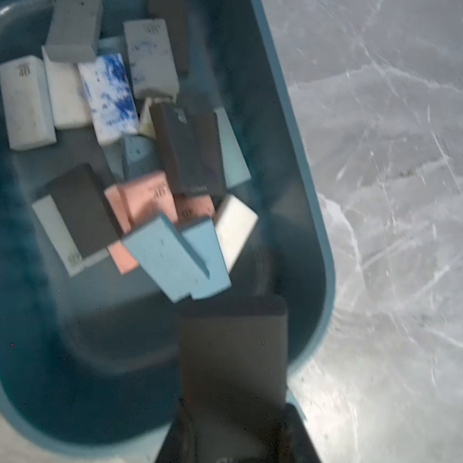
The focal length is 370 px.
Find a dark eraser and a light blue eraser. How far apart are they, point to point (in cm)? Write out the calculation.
Dark eraser: pixel (77, 192), depth ≈ 20.1 cm
Light blue eraser: pixel (168, 258), depth ≈ 18.9 cm
Difference in the image plane ≈ 6.1 cm
Depth difference = 20.1 − 18.9 = 1.2 cm
Distance = √(difference in the image plane² + depth difference²) = √(6.1² + 1.2²) = 6.2 cm
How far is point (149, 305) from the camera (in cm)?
22.7
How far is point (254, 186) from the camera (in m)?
0.239
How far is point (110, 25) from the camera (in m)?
0.227
